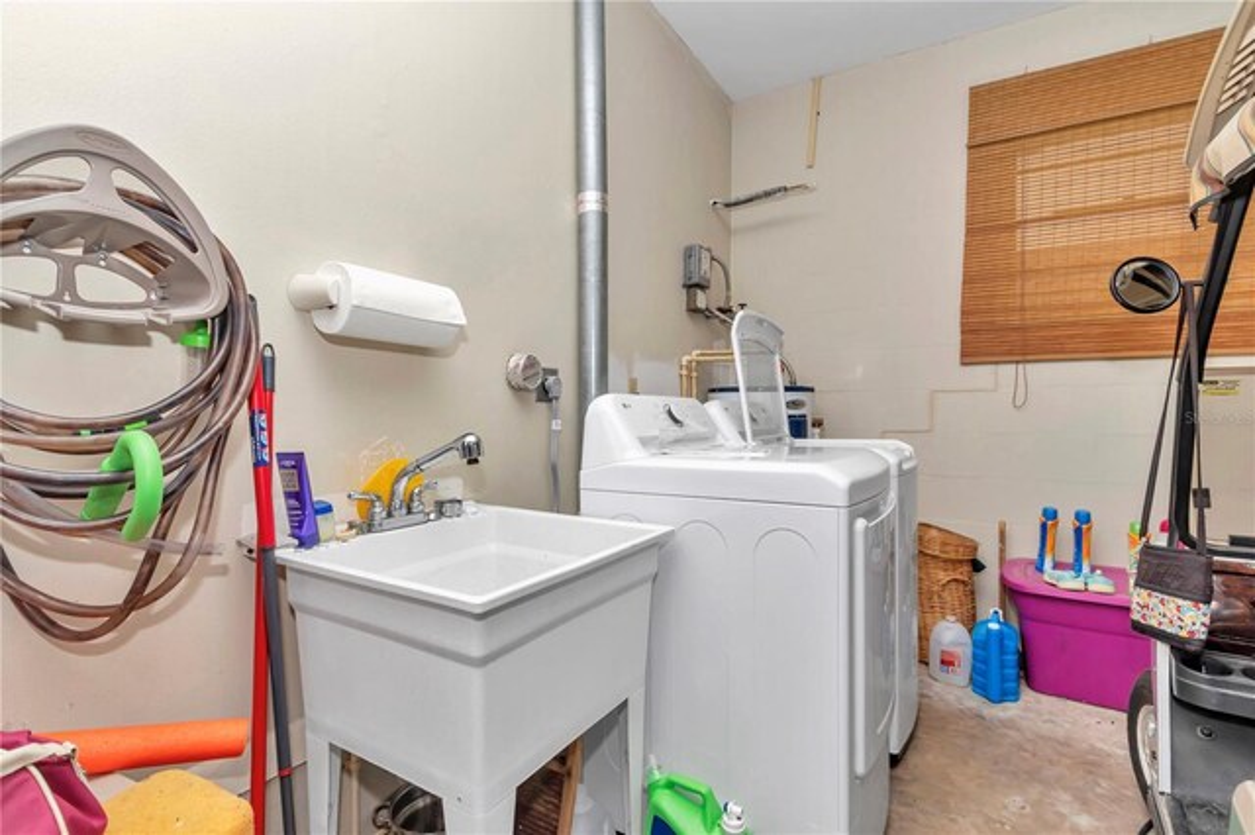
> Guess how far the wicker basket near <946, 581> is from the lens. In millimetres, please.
2650
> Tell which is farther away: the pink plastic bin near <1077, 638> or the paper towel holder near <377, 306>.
pink plastic bin
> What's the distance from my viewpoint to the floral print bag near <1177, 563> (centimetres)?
135.0
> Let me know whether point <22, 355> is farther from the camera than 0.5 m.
yes
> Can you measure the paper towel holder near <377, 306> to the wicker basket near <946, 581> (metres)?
2.307
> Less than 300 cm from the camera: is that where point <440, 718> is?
yes
